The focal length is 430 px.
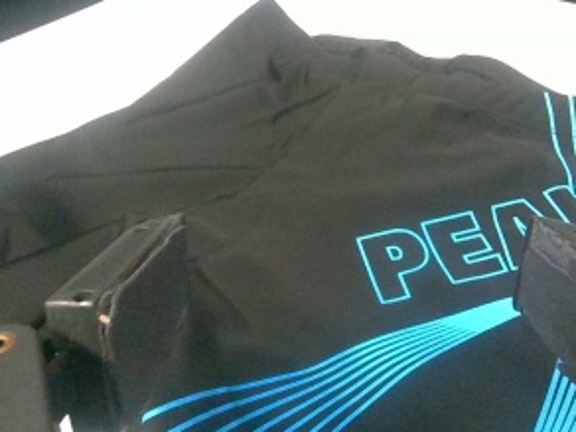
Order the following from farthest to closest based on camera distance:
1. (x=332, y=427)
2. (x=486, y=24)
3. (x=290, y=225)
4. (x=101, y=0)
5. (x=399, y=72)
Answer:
(x=101, y=0)
(x=486, y=24)
(x=399, y=72)
(x=290, y=225)
(x=332, y=427)

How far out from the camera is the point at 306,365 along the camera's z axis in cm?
18.3

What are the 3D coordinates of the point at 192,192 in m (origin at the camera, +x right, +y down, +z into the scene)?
(-0.058, -0.014, 0.264)

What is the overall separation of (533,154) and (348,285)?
0.133 meters

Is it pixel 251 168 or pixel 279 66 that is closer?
pixel 251 168

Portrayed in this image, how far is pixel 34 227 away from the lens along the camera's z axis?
0.268 meters

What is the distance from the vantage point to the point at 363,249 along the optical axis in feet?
0.708

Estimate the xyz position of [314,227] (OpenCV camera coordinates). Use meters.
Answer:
(0.015, 0.006, 0.230)

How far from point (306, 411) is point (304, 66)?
0.258 metres

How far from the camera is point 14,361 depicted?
0.058 m

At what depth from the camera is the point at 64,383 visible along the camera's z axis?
2.59 inches

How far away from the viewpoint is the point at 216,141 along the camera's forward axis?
0.293 metres

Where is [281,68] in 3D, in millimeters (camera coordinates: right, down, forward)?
(-5, -117, 340)

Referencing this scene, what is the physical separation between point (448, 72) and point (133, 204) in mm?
230

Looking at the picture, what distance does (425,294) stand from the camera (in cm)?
19.4

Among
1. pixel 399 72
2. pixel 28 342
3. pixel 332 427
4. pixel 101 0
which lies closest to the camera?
pixel 28 342

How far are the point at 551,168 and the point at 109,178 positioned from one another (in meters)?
0.272

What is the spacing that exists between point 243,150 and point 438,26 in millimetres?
218

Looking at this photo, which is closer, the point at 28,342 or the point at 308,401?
the point at 28,342

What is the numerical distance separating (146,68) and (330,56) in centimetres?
17.0

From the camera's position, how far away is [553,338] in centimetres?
8.2

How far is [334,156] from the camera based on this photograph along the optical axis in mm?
262

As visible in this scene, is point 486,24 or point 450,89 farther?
point 486,24
